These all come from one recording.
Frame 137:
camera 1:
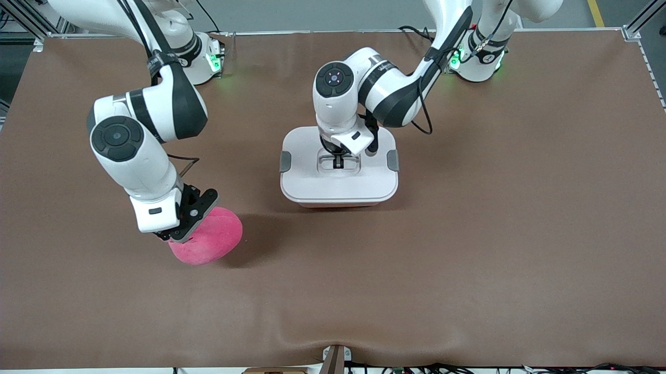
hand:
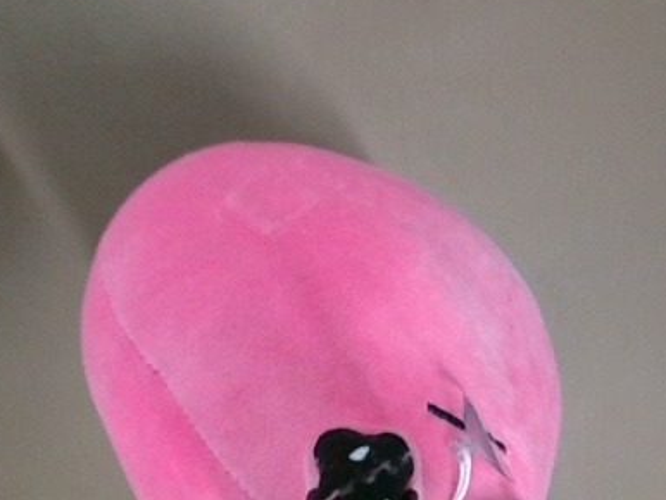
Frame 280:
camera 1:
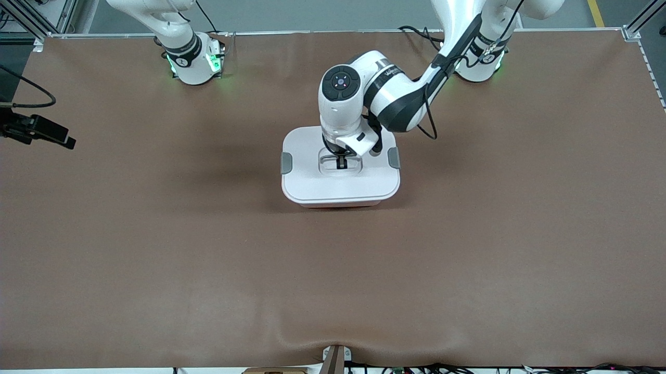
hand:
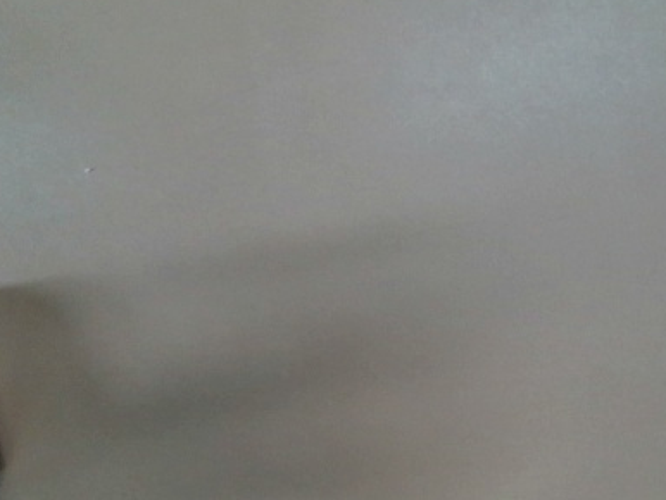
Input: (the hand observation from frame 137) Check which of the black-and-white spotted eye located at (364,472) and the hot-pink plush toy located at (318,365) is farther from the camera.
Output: It's the hot-pink plush toy.
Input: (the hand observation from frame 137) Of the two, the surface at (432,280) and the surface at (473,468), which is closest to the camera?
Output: Should be the surface at (473,468).
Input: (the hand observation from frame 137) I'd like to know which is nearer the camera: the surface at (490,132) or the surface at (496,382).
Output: The surface at (496,382) is the nearer one.
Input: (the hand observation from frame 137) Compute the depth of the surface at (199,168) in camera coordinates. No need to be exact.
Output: About 27 centimetres.
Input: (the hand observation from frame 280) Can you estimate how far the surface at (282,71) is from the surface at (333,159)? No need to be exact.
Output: It's about 8 centimetres.
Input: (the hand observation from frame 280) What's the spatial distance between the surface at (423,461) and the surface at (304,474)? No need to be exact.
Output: My estimate is 11 centimetres.
